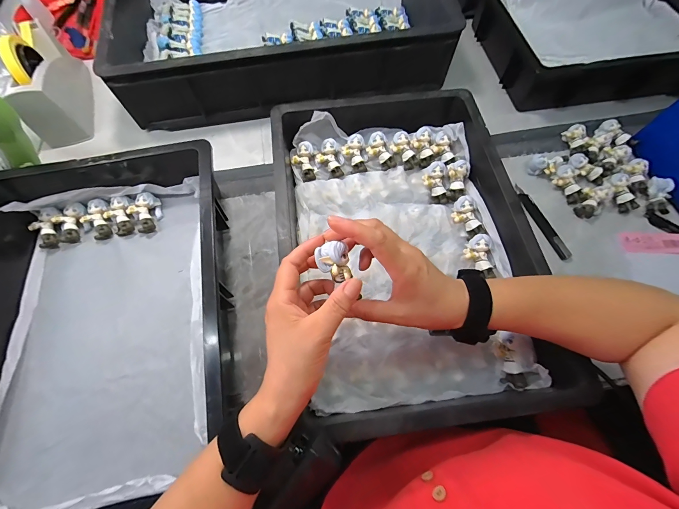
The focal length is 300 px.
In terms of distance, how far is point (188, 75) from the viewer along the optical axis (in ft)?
1.506

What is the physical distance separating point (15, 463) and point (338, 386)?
38.1 cm

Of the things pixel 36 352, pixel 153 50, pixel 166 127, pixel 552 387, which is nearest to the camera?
pixel 552 387

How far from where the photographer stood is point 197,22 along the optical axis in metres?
0.619

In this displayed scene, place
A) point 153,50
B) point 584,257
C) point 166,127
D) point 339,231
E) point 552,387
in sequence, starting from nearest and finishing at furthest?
point 339,231
point 552,387
point 584,257
point 166,127
point 153,50

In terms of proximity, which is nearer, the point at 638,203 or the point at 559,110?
the point at 638,203

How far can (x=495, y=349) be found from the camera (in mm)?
353

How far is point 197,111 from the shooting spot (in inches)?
20.04

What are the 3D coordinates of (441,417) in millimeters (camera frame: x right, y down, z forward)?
(98, 157, 288)

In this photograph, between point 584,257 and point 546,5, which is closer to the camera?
point 584,257

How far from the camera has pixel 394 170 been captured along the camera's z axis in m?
0.484

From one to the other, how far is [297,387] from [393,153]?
15.26 inches

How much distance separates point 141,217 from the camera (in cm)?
44.1

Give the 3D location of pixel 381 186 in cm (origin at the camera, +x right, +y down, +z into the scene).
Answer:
(6.6, -10.6, 47.0)

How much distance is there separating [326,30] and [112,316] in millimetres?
641

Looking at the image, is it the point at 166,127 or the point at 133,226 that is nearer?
the point at 133,226

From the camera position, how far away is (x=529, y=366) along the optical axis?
0.336 m

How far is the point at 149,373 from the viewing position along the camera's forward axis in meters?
0.370

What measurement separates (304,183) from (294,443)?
343mm

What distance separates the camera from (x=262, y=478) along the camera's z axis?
23.7 cm

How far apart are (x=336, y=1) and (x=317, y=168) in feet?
1.589

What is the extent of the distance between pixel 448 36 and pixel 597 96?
0.321m

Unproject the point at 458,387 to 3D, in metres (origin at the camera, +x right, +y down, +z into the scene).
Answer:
(0.141, 0.157, 0.354)
